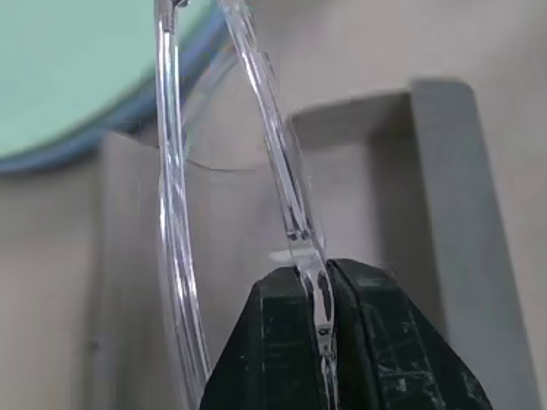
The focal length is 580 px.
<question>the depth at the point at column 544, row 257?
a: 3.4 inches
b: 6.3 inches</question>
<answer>b</answer>
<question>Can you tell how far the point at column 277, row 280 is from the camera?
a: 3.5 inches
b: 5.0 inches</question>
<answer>a</answer>
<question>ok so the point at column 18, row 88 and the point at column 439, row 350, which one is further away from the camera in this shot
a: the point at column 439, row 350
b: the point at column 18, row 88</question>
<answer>b</answer>
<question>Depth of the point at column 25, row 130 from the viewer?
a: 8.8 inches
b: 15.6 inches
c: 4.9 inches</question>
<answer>a</answer>
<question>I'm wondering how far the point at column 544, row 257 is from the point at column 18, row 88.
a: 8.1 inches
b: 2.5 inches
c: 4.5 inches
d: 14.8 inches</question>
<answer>a</answer>
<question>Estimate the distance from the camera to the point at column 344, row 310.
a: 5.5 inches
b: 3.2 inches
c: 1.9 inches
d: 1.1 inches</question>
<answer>b</answer>
